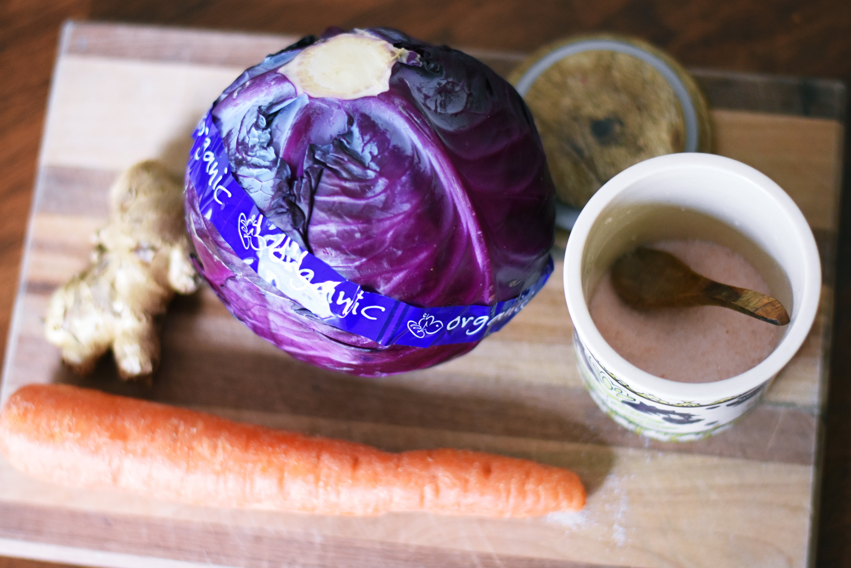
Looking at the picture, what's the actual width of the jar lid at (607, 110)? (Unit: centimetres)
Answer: 9 cm.
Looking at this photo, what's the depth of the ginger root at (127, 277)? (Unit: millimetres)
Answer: 480 mm.
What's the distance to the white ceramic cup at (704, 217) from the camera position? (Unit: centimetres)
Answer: 43 cm.
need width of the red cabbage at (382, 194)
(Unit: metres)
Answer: 0.14 m.
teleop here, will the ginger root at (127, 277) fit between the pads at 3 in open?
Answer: Yes.
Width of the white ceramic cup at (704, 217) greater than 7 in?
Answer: No.
